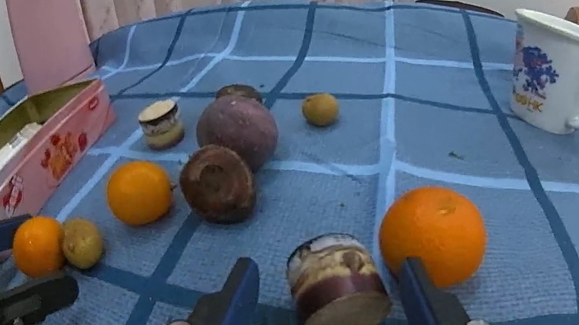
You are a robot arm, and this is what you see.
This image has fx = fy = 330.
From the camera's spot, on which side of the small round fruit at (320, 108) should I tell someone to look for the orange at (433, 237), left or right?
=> right
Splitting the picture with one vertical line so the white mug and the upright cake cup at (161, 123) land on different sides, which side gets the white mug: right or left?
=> right
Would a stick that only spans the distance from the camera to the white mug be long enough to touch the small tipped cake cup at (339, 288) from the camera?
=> yes
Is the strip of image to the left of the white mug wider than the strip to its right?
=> yes
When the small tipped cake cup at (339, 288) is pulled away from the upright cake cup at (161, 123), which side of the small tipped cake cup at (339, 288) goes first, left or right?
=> right
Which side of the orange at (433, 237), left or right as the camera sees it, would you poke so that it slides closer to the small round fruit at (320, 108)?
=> right
